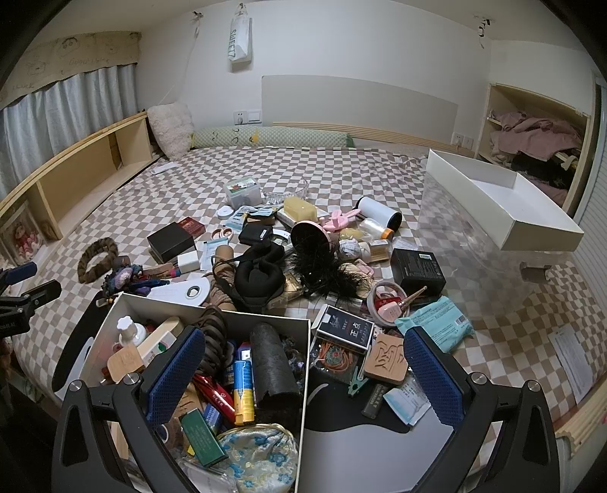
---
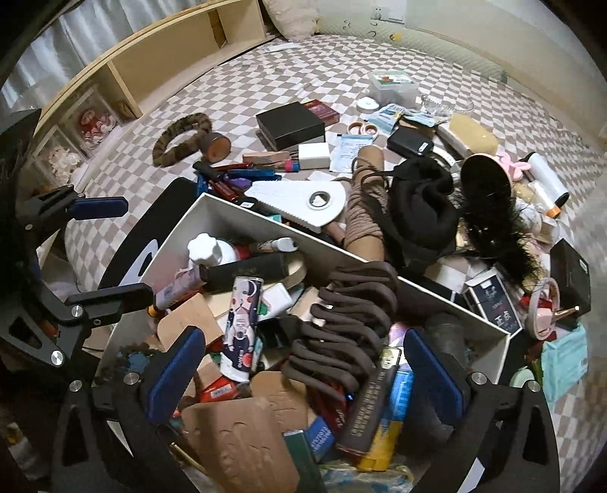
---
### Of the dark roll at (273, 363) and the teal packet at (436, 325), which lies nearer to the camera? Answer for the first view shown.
The dark roll

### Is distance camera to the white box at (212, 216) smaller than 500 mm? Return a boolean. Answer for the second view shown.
True

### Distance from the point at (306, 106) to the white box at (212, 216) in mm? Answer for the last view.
359 mm

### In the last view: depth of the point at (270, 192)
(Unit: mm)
334 mm

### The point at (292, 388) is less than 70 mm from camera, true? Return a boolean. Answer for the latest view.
False

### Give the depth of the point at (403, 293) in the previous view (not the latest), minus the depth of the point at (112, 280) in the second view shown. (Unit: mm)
127 mm

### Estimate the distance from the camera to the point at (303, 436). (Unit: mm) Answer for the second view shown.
127 mm

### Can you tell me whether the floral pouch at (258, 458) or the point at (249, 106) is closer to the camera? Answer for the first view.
The floral pouch at (258, 458)

